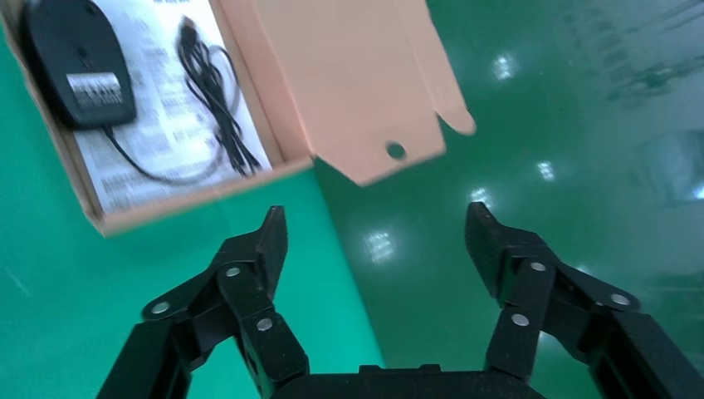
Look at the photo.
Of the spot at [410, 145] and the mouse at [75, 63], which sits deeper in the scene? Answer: spot at [410, 145]
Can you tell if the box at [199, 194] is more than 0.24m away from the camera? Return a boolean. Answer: True
